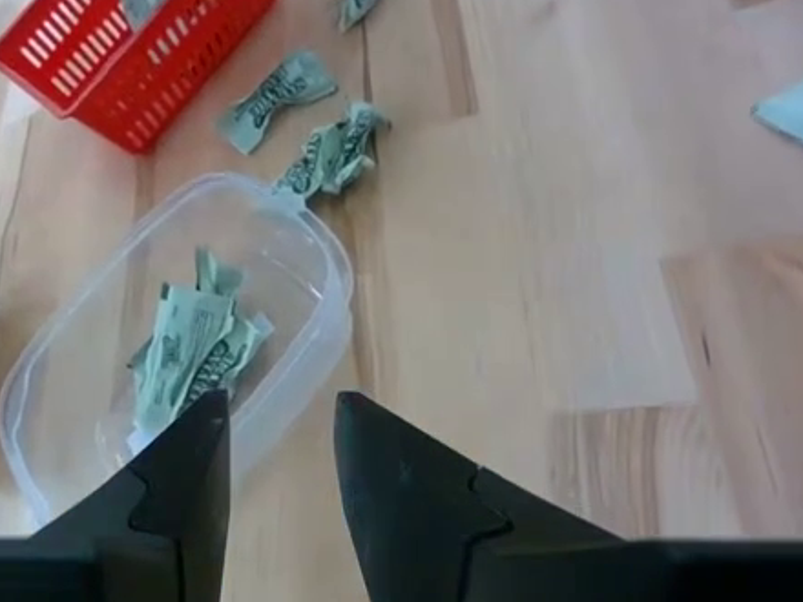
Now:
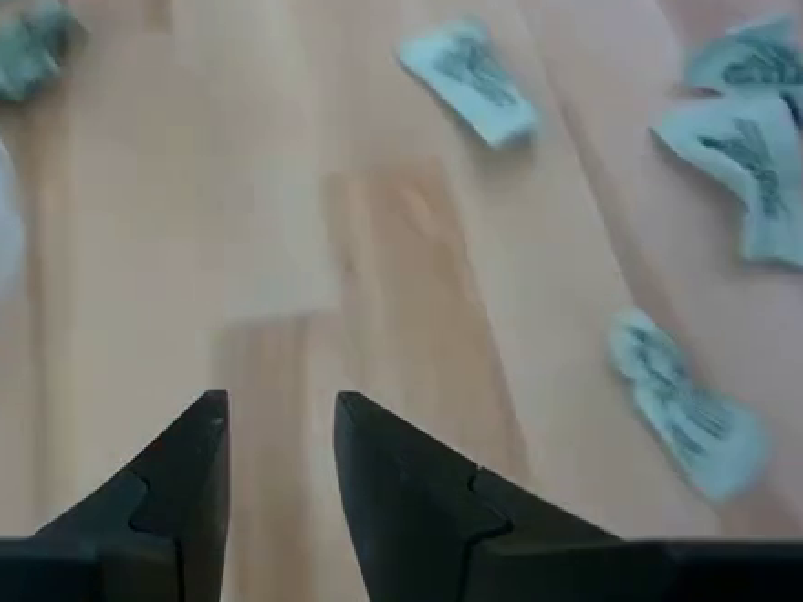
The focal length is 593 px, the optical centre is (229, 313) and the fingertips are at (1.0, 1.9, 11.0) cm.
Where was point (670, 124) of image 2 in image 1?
out of view
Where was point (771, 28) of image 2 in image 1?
out of view
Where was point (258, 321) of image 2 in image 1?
[595, 411]
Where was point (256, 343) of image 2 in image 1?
[595, 433]
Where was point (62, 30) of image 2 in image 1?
[372, 128]
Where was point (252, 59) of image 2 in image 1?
[569, 137]
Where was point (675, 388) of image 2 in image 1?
out of view
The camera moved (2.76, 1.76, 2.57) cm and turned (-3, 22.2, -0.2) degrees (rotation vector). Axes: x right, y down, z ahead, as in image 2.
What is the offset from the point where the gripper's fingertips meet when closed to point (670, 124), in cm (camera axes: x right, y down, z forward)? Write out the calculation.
Match in image 1: out of view, so can't triangulate
Depth by eye ≈ 19.2 cm
Right of the camera ≈ 14.5 cm
Down from the camera ≈ -6.2 cm
From the fingertips = (right, down, depth) - fingertips = (14.5, -6.2, 19.2) - (1.0, 1.9, 11.0) = (13.5, -8.1, 8.2) cm
Is that point where the fingertips would close? no
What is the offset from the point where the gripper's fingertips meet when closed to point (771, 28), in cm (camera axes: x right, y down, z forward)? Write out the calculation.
Match in image 1: out of view, so can't triangulate
Depth by eye ≈ 19.1 cm
Right of the camera ≈ 17.6 cm
Down from the camera ≈ -9.3 cm
From the fingertips = (right, down, depth) - fingertips = (17.6, -9.3, 19.1) - (1.0, 1.9, 11.0) = (16.6, -11.2, 8.1) cm
Is that point where the fingertips would close? no
